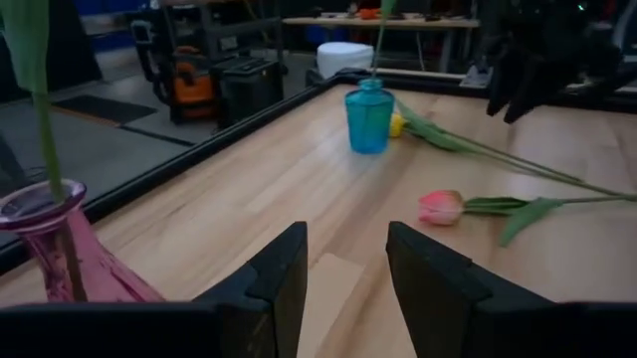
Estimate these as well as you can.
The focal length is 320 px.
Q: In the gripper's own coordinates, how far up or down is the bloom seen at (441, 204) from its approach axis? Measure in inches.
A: Down 3.0 in
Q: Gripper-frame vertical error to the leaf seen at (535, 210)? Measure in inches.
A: Down 3.5 in
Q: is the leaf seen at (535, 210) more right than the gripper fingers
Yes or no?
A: Yes
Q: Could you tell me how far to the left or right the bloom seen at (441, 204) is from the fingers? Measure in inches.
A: Right 4.4 in
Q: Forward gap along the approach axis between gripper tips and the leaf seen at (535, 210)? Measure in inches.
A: 8.5 in
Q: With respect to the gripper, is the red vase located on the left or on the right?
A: Left
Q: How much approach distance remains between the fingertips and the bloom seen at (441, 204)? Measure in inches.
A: 7.9 in
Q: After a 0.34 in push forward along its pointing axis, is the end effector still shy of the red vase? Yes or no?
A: Yes
